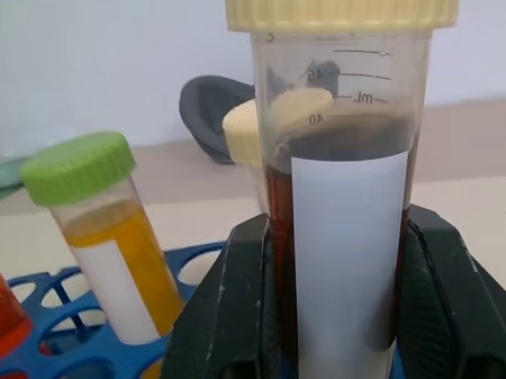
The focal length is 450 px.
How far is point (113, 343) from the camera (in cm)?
16.8
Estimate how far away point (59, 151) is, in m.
0.154
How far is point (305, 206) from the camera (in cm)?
6.9
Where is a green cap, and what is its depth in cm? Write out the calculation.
Pixel: (68, 172)
Opposite edges: (27, 187), (130, 149)
Size in the image = √((130 − 27)² + (187 − 149)²) = 110 px
Physical size ≈ 3.5 cm
Depth = focal length × physical size ÷ size in the image = 450 × 3.5 ÷ 110 = 14.3 cm
